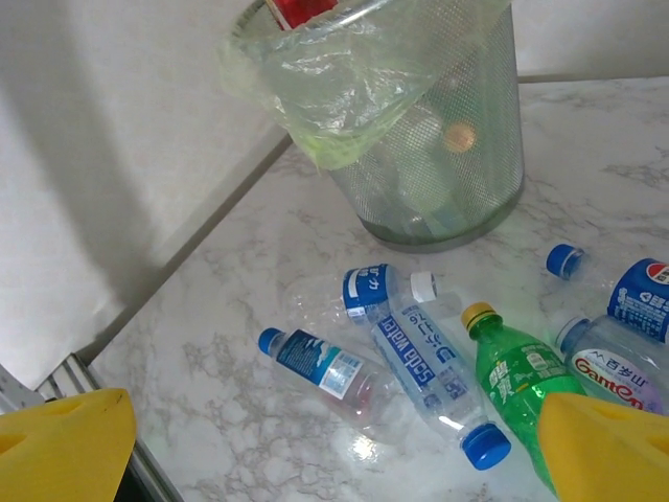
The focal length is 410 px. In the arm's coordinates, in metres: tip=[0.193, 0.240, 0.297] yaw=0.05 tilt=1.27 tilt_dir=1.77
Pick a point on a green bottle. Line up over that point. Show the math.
Green bottle: pixel (523, 382)
Where the gripper would land: below the image
Gap right in the image ~ 0.042 m
Gap up in the image ~ 0.106 m
Image right, in the arm's axes = (cos(yaw), sin(yaw)) = (cos(0.05), sin(0.05)) = (0.999, 0.050)
Image up, in the arm's axes = (-sin(yaw), cos(yaw)) = (-0.050, 0.999)
Move = gap right * image right + gap up * image up = 0.042 * (0.999, 0.050) + 0.106 * (-0.050, 0.999) = (0.037, 0.108) m
Goal = tip + move = (0.193, 0.240) + (0.037, 0.108) = (0.230, 0.348) m
Distance to move = sqrt(0.037**2 + 0.108**2) = 0.114 m
Lined up before the move (within 0.02 m)? 0.114 >= 0.02, so no
